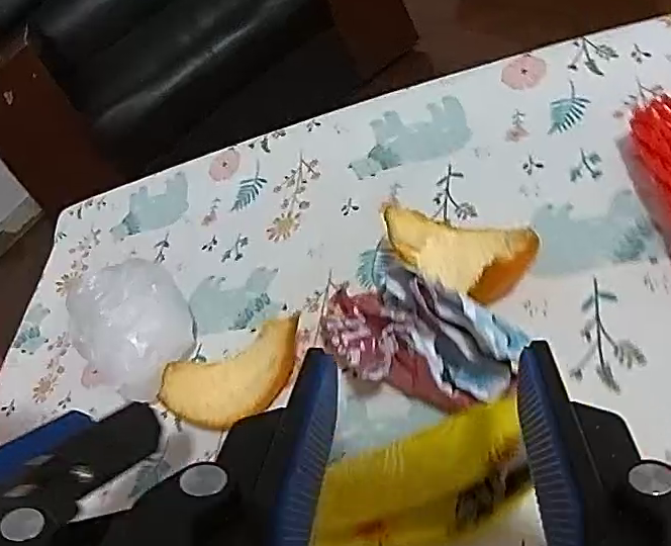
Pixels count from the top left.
How far away from the viewer does the yellow wrapper located at (413, 492) sit in meters? A rough figure will do. Use a full sentence.
The distance between the lens and the yellow wrapper located at (413, 492) is 0.17 metres.
what's the gap in depth from pixel (541, 103) to pixel (407, 3)
[meters] A rough figure will do. Use a full sentence.
From the camera, pixel (407, 3) is more distant than pixel (541, 103) by 1.34 metres.
